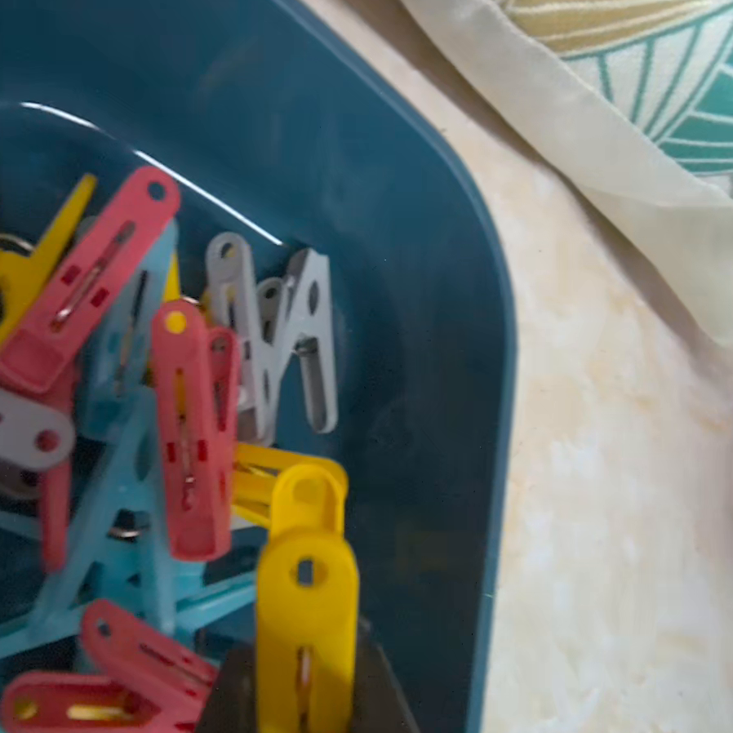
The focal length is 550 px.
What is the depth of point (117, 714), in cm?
12.5
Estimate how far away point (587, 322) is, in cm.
31.0
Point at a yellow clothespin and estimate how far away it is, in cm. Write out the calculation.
Pixel: (309, 584)
Edge pixels: (256, 661), (353, 661)
Size in the image = 353 - 256 = 97 px
Actual size ≈ 1.3 cm
Distance from the camera = focal length * actual size / size in the image = 550 * 1.3 / 97 = 7.4 cm
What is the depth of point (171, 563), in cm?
13.1
